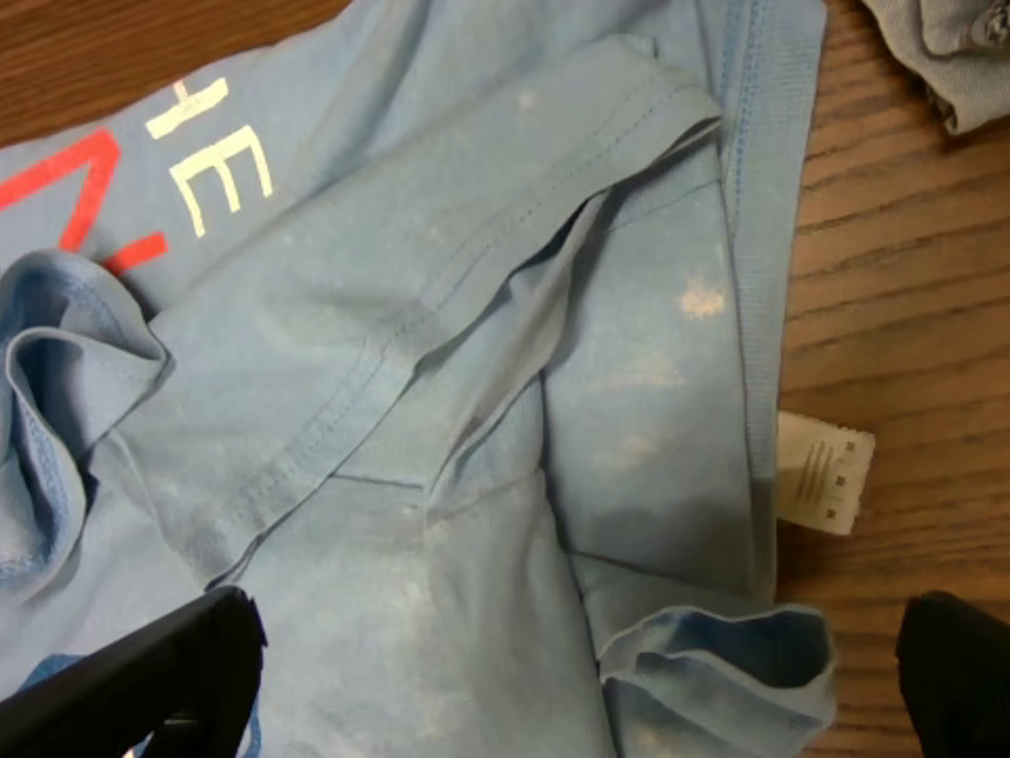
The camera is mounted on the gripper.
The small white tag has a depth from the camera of 170 millimeters.
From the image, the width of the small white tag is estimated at 21 millimeters.
